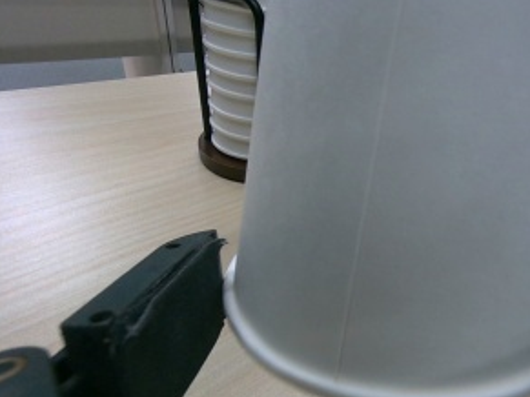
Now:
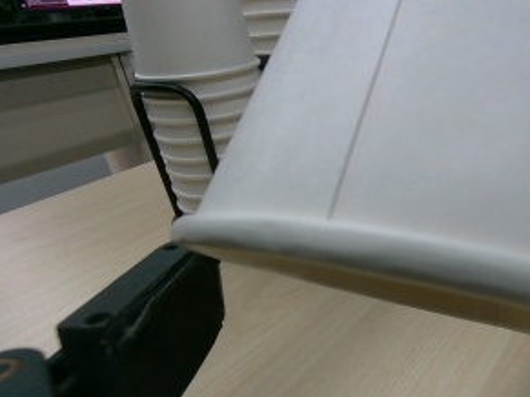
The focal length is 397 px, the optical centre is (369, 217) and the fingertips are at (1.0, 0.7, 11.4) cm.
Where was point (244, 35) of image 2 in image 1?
out of view
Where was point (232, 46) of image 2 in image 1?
out of view
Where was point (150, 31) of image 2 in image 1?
out of view
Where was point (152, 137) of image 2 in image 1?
[200, 41]
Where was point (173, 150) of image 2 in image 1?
[220, 60]
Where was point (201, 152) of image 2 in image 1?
[249, 69]
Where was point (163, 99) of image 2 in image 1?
[223, 1]
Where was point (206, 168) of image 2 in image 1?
[250, 88]
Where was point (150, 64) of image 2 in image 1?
out of view
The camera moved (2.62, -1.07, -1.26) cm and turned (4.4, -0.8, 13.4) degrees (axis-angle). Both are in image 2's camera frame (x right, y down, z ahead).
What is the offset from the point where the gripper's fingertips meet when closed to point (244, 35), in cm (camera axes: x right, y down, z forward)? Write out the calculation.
Same point in image 1: out of view, so can't triangulate
Depth by eye ≈ 27.8 cm
Right of the camera ≈ -8.8 cm
Down from the camera ≈ -12.9 cm
Offset = (right, down, depth) - fingertips = (-8.8, -12.9, 27.8) - (1.0, 0.7, 11.4) = (-9.8, -13.6, 16.4) cm
Is that point where the fingertips would close? no
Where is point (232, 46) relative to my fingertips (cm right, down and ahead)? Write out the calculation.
Same point in image 1: out of view, so can't triangulate
Depth by eye ≈ 26.7 cm
Right of the camera = (x - centre x) * depth / focal length = (232 - 369) * 26.7 / 397 = -9.2 cm
Down from the camera = (y - centre y) * depth / focal length = (46 - 217) * 26.7 / 397 = -11.5 cm
Offset = (right, down, depth) - fingertips = (-9.2, -11.5, 26.7) - (1.0, 0.7, 11.4) = (-10.2, -12.2, 15.3) cm
Is that point where the fingertips would close? no
